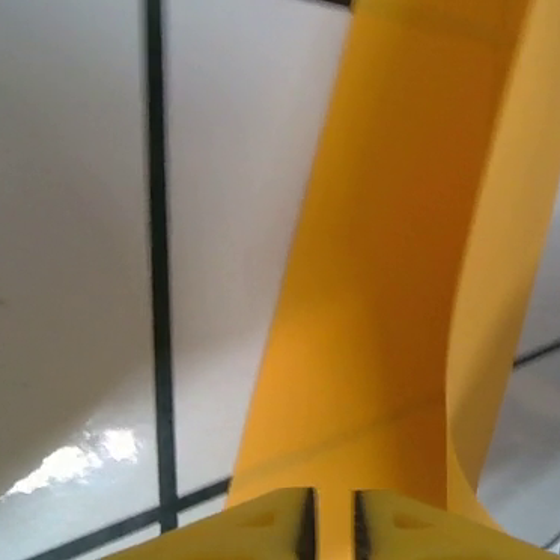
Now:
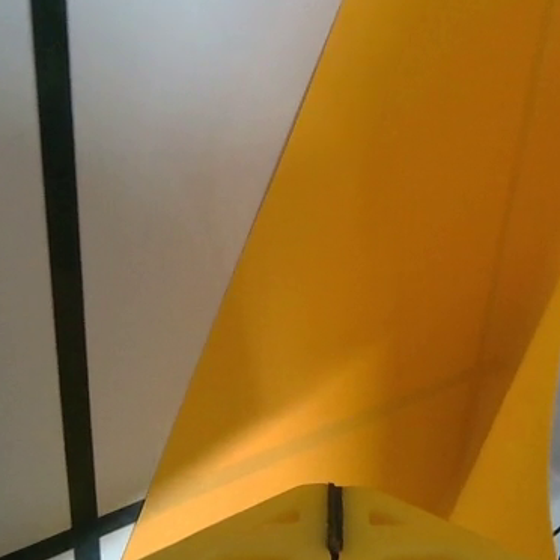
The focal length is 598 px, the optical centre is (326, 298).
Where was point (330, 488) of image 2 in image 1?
on the gripper
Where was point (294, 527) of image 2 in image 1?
on the gripper
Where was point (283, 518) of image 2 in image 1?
on the gripper
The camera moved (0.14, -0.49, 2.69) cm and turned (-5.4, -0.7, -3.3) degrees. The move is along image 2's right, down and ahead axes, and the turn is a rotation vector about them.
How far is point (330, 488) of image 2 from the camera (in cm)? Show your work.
In image 1: it moves with the camera, so can't triangulate
Depth ≈ 8.9 cm
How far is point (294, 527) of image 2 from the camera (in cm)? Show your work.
In image 1: it moves with the camera, so can't triangulate
Depth ≈ 7.7 cm
